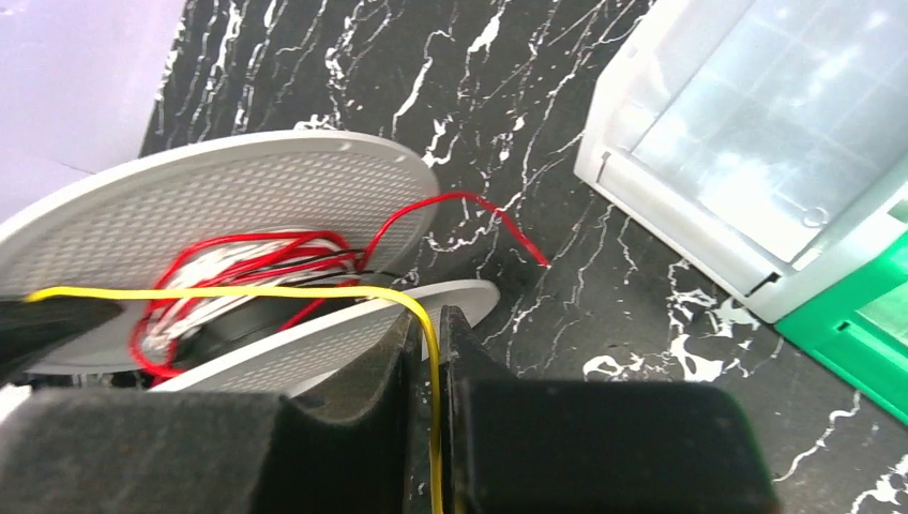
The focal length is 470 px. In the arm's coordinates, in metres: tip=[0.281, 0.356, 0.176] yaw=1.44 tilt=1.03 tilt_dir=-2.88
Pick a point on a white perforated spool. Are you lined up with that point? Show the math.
White perforated spool: at (102, 235)
Going straight down, the gripper lands at: (577, 299)
Offset right in the picture ≈ -0.086 m
Offset up in the picture ≈ 0.026 m
Picture right, in the arm's axes = (cos(yaw), sin(yaw)) = (cos(1.44), sin(1.44)) = (0.130, 0.991)
Picture up, in the arm's axes = (-sin(yaw), cos(yaw)) = (-0.991, 0.130)
Move = offset right × picture right + offset up × picture up = -0.086 × (0.130, 0.991) + 0.026 × (-0.991, 0.130) = (-0.037, -0.082) m
Target = tip + move = (0.281, 0.356) + (-0.037, -0.082) = (0.244, 0.274) m
Distance to move = √((-0.037)² + (-0.082)²) = 0.090 m
Lined up (within 0.02 m)? 0.090 ≥ 0.02, so no
